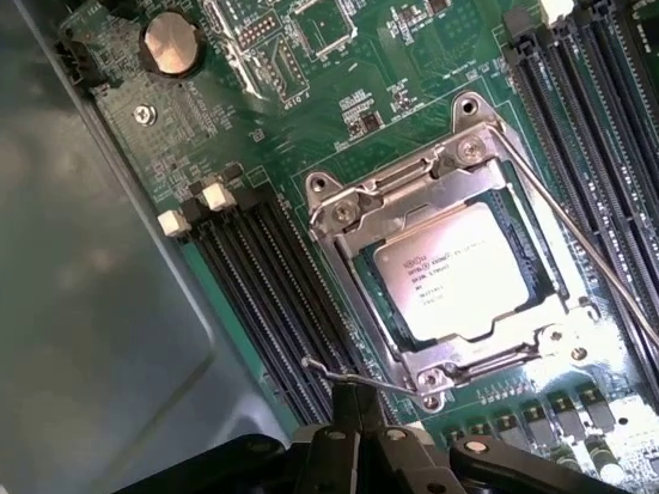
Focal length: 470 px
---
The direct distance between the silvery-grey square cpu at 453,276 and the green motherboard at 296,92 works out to 8.4 cm.
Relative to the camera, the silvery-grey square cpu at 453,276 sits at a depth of 16.2 cm.
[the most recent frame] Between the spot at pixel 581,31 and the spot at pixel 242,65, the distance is 10.8 cm.
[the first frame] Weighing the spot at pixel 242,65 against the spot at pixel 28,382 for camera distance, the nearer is the spot at pixel 28,382.
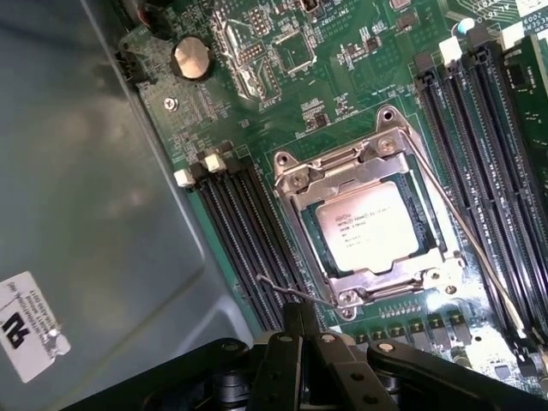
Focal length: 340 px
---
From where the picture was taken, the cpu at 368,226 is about 17.0 cm away.
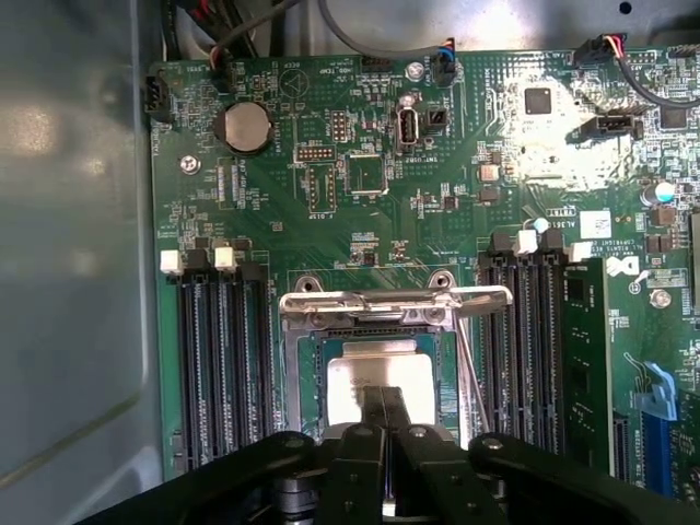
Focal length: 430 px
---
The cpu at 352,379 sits 17.3 cm from the camera.
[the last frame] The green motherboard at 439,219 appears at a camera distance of 18.2 cm.
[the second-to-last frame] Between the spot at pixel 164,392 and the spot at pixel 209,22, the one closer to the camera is the spot at pixel 164,392.
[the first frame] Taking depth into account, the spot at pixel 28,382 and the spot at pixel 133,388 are 3.4 cm apart.
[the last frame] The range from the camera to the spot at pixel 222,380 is 17.8 cm.
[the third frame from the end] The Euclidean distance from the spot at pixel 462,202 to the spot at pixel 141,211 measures 11.9 cm.
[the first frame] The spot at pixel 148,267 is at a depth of 17.3 cm.
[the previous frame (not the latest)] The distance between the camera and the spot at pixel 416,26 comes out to 14.9 cm.
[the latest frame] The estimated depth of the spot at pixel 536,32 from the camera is 19.6 cm.
